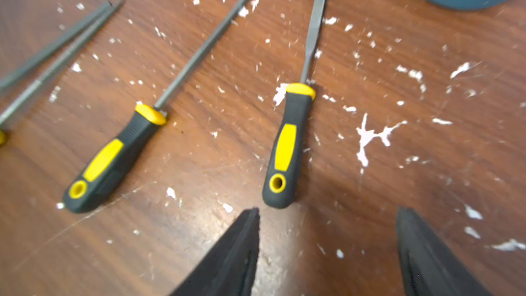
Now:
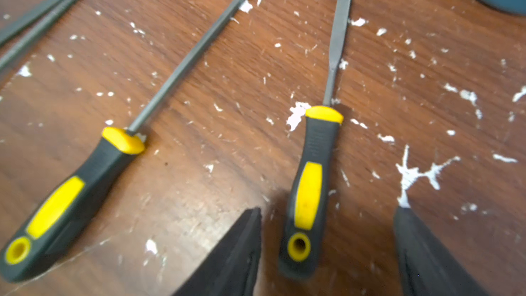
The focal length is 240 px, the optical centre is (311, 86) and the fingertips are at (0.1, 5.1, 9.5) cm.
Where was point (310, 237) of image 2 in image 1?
[286, 177]
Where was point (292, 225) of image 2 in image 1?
[273, 168]
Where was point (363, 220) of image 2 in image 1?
[330, 170]
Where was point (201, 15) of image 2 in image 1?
[209, 20]
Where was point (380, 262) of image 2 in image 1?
[341, 200]
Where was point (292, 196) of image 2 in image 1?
[273, 148]
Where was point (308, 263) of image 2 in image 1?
[283, 194]
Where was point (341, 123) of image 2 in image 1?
[313, 96]
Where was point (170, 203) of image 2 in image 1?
[185, 161]
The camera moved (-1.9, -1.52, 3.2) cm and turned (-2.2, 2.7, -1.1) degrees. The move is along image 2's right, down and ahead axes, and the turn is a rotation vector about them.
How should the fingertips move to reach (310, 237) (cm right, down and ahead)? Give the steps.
Same point in image 1: (286, 177)
Lens distortion: small
Without the rotation = (286, 177) rotated by (2.2, -2.7, 1.1) degrees = (273, 167)
Shift in y = 167 - 237 = -70 px
Pixels from centre = 167 - 86 = 81 px
Depth = (focal length * move down - pixels from centre * move ahead) / shift = (240 * (-1.52) - 81 * 3.2) / (-70) = (-364.8 - 259.2) / (-70) = -624 / (-70) = 8.9 cm
Right of the camera ~ 0.0 cm
Down from the camera ~ 5.2 cm
Offset = (right, down, depth) - fingertips = (0.0, 5.2, 8.9) - (0.1, 5.1, 9.5) = (-0.1, 0.1, -0.6) cm
If I closed now, would that point be between the fingertips? yes
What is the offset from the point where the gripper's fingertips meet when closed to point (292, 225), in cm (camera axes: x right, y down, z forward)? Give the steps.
Same point in image 1: (273, 168)
Lens distortion: small
Without the rotation = (273, 168) rotated by (2.2, -2.7, 1.1) degrees = (260, 158)
Shift in y = 158 - 225 = -67 px
Pixels from centre = 158 - 86 = 72 px
Depth = (focal length * move down - pixels from centre * move ahead) / shift = (240 * (-1.52) - 72 * 3.2) / (-67) = (-364.8 - 230.4) / (-67) = -595.2 / (-67) = 8.9 cm
Right of the camera ~ -0.7 cm
Down from the camera ~ 4.8 cm
Offset = (right, down, depth) - fingertips = (-0.7, 4.8, 8.9) - (0.1, 5.1, 9.5) = (-0.8, -0.3, -0.6) cm
If I closed now, would that point be between the fingertips? yes
